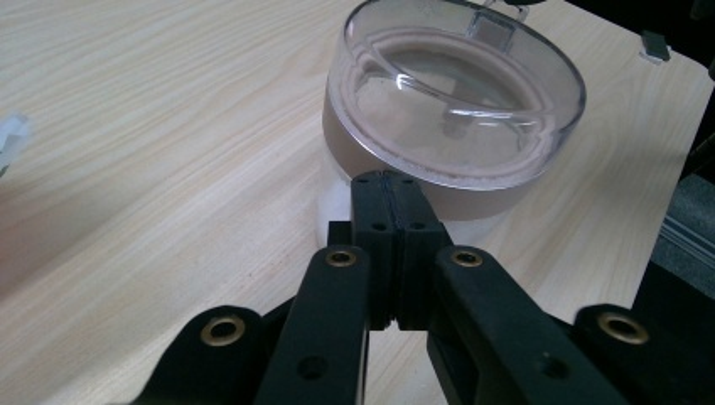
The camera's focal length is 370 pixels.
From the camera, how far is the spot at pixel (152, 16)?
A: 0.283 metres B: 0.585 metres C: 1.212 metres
A
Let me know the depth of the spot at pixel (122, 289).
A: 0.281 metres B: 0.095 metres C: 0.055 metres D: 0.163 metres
D
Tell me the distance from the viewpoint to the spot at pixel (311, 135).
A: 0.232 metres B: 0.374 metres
A
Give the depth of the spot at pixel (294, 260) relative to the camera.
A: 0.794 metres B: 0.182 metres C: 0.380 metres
B
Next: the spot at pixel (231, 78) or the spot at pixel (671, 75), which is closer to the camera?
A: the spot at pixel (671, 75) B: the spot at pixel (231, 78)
B
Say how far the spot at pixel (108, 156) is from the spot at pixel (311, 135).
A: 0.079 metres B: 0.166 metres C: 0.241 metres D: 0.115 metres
D
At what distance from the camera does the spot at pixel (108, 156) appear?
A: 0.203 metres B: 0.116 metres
A
